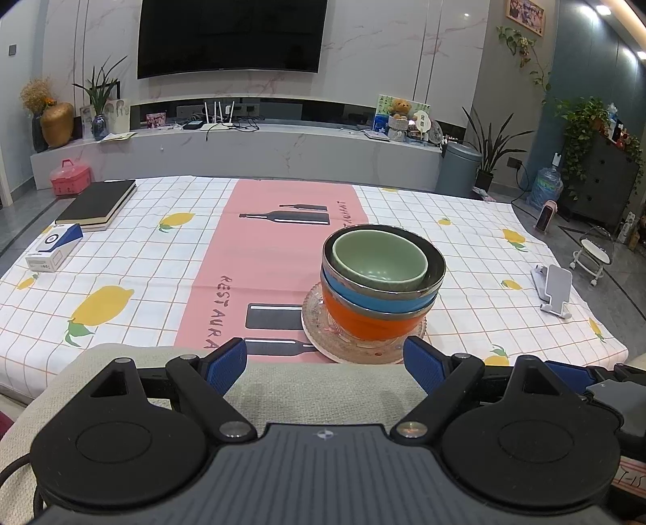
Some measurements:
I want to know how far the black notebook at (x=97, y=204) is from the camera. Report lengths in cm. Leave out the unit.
49.1
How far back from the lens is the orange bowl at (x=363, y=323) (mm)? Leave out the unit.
277
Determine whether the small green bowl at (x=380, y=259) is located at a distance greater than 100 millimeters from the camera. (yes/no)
Yes
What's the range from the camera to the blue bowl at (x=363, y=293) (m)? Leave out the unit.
0.257
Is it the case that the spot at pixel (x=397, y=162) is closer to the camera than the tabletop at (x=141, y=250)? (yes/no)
No
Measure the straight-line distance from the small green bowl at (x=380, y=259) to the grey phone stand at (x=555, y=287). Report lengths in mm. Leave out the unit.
389
